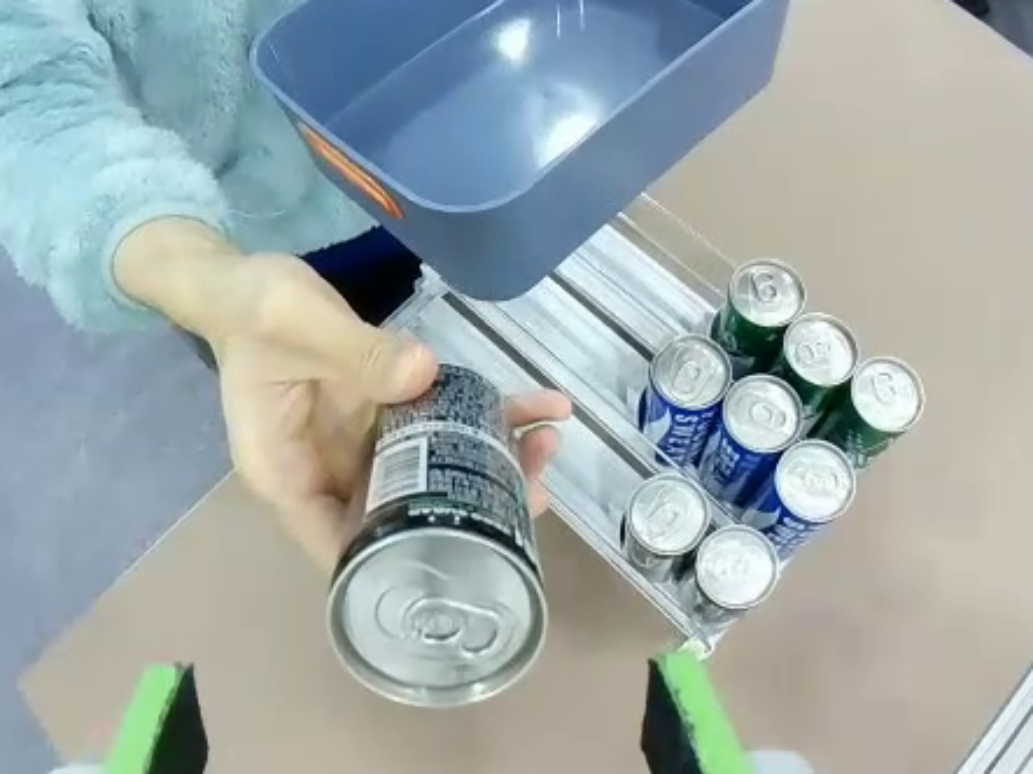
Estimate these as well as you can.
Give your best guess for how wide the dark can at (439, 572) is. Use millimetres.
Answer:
~48 mm.
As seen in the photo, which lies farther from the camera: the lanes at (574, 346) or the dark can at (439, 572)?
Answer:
The lanes.
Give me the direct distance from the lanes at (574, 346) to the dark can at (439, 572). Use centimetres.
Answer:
~51.3 cm.
